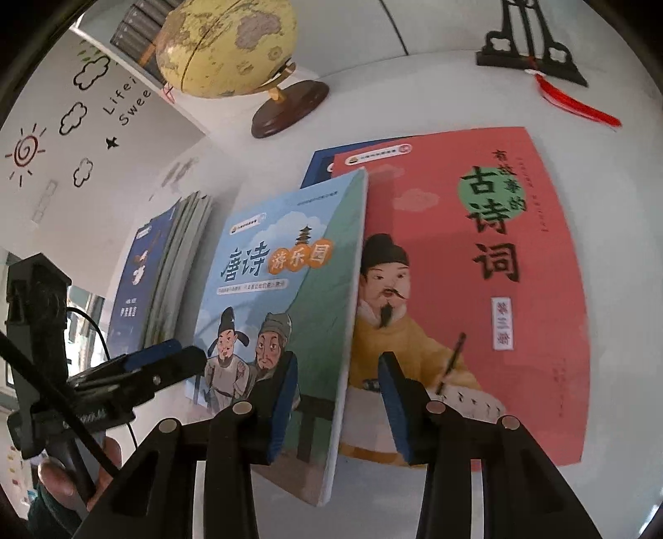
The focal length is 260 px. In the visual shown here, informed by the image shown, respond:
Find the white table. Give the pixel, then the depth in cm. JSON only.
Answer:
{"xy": [414, 498], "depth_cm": 9.8}

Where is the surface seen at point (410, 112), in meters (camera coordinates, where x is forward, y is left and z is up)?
(0.197, -0.074, 0.180)

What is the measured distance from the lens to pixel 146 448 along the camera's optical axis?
5.1 centimetres

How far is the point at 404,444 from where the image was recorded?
0.228 feet

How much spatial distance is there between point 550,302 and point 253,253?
0.218 metres

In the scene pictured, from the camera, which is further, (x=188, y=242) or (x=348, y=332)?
(x=188, y=242)

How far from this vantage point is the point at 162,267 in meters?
0.234

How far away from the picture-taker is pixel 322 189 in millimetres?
186

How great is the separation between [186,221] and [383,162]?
228mm

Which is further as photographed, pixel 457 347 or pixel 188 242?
pixel 188 242

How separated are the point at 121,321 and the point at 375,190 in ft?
1.147

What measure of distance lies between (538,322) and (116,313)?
0.463 meters

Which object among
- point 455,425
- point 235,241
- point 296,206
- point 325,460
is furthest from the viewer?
point 235,241

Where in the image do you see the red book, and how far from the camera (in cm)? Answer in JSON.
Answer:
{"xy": [477, 270], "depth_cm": 12.1}

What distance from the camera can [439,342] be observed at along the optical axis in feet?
0.390

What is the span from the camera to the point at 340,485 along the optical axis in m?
0.119

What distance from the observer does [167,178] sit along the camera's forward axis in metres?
0.527

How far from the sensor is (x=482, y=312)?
0.371 feet

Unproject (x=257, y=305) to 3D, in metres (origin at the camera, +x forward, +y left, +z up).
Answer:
(0.186, 0.059, -0.009)
